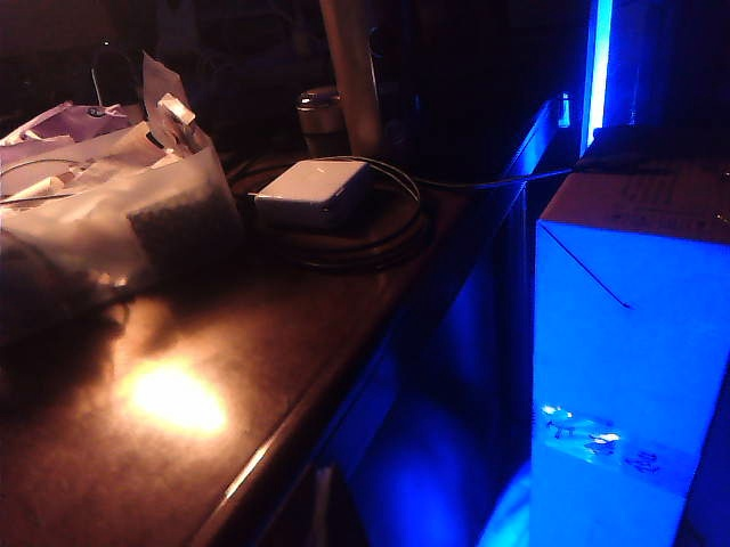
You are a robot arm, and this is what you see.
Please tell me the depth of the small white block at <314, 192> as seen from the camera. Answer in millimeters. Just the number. 426
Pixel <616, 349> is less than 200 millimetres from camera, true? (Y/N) N
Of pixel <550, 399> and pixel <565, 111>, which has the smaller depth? pixel <550, 399>
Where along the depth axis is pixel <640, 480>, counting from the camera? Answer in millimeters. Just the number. 382
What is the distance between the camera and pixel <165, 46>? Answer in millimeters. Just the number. 818
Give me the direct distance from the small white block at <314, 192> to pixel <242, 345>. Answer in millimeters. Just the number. 158
